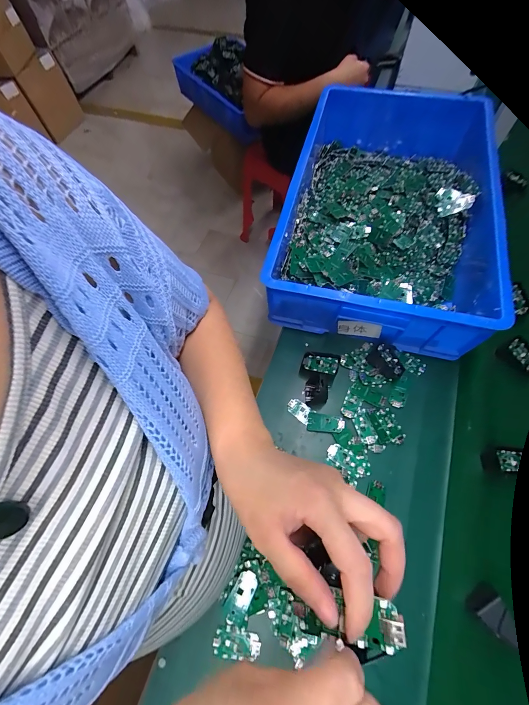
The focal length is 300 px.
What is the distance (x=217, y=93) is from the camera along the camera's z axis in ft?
5.00

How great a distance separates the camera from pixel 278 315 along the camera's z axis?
0.61m

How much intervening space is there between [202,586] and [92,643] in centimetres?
16.2

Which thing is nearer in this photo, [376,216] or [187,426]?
[187,426]

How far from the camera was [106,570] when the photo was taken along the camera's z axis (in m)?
0.17

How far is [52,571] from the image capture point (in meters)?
0.15

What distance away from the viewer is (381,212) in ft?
2.18

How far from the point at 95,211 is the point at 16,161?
3.9 cm

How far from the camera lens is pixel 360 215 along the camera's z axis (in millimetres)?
689

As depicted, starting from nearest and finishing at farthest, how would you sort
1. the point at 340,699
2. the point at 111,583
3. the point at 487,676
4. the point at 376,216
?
the point at 340,699 < the point at 111,583 < the point at 487,676 < the point at 376,216

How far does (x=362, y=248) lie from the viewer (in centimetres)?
66.6

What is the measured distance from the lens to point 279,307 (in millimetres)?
588

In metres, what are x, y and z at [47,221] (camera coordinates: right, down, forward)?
(-0.106, -0.064, 0.145)

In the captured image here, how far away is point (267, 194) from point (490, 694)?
6.982 ft

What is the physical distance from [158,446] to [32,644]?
10.2 cm

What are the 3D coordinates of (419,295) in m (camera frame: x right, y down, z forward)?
(0.320, -0.118, 0.618)

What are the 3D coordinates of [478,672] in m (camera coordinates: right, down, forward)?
(0.334, 0.499, 0.465)

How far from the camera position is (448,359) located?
0.58 m

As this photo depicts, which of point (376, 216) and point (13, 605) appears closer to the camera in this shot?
point (13, 605)

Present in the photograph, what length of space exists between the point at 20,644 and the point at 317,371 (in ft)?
1.60

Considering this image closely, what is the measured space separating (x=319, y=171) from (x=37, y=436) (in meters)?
0.87

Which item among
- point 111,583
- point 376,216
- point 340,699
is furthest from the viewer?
point 376,216

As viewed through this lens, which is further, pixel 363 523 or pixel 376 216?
pixel 376 216
